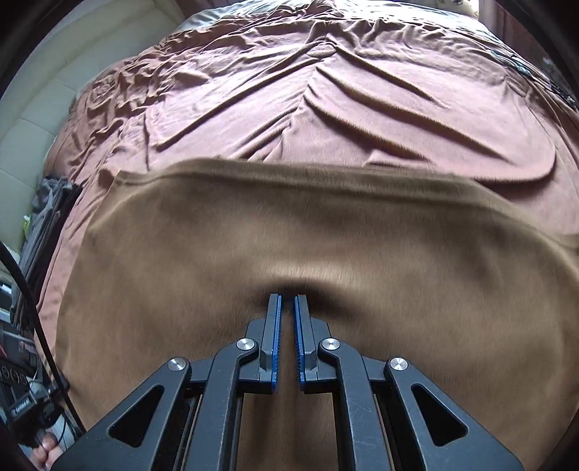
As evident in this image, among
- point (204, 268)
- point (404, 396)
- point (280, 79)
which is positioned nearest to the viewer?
point (404, 396)

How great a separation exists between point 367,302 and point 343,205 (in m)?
0.056

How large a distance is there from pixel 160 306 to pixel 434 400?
0.151 metres

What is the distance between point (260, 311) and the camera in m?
0.118

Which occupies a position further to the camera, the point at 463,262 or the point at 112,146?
the point at 112,146

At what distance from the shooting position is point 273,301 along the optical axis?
109 millimetres

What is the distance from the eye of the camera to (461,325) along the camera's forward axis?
86mm

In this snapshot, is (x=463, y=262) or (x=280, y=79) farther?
(x=280, y=79)

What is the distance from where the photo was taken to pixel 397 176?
0.119 m

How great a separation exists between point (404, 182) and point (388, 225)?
1.14 inches

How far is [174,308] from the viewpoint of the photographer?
0.125 m

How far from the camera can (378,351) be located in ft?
0.317

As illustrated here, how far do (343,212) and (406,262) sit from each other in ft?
0.148

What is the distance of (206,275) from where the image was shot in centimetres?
12.9

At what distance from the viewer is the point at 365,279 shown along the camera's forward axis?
10.9 centimetres

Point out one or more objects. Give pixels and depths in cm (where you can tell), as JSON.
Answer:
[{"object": "tan fleece garment", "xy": [253, 224], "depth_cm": 13.6}, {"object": "cream padded headboard", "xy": [43, 90]}, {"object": "brown bed cover", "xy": [326, 108]}]

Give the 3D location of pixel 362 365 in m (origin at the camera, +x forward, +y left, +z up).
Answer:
(0.066, -0.025, -0.040)

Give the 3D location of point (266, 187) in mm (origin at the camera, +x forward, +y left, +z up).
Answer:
(139, 14, 36)
